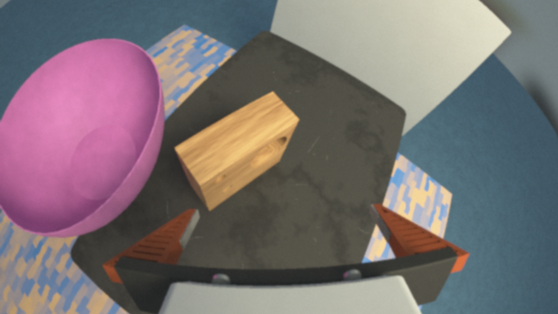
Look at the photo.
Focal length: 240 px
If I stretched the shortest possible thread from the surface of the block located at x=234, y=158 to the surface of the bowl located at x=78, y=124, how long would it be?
~0.018 m
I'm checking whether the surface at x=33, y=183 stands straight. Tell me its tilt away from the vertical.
~34°
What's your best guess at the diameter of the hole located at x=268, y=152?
~0.042 m
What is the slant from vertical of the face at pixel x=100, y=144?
~90°
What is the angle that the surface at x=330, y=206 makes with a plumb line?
~90°
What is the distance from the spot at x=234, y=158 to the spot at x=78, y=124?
~0.227 m
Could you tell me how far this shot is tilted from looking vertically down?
~28°
